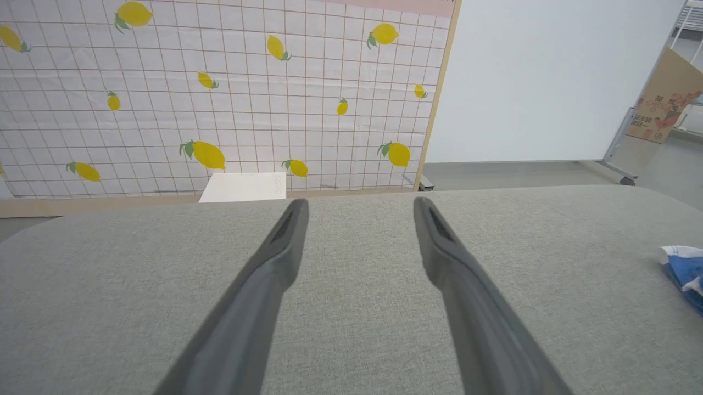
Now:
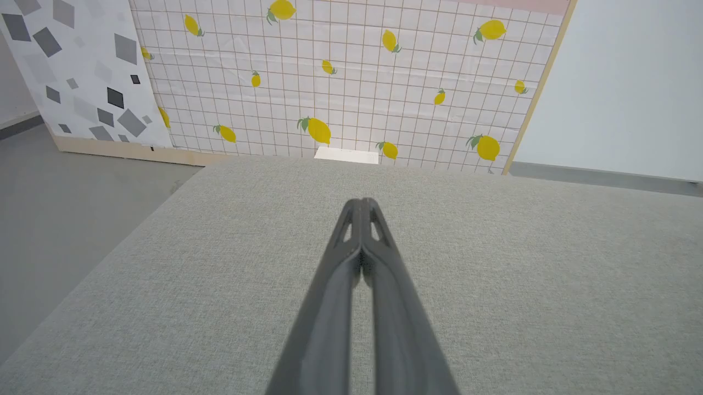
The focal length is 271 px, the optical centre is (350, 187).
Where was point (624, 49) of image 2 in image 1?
[507, 49]
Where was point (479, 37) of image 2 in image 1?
[372, 42]
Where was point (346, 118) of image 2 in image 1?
[241, 138]
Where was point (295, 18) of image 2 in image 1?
[154, 24]
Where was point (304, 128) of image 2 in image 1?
[189, 154]
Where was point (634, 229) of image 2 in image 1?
[551, 243]
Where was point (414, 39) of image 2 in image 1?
[304, 45]
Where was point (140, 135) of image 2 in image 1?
out of view
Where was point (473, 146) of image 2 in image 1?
[384, 154]
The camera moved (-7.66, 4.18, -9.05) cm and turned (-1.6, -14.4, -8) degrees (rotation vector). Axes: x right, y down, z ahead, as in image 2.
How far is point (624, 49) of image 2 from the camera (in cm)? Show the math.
Match in image 1: (507, 49)
Lens distortion: too large to triangulate
Depth by eye ≈ 88.9 cm
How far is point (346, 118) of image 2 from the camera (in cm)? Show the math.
Match in image 1: (241, 138)
Lens distortion: small
Without the rotation = (241, 138) rotated by (1.6, 14.4, 8) degrees = (321, 124)
Disparity in x = 321 - 346 = -25 px
Pixels from centre = 321 - 350 = -29 px
Depth = (focal length · move right - pixels from centre · move ahead) / disparity = (271 · (-7.66) - (-29) · (-9.05)) / (-25) = (-2075.86 - 262.45) / (-25) = -2338.31 / (-25) = 93.5 cm
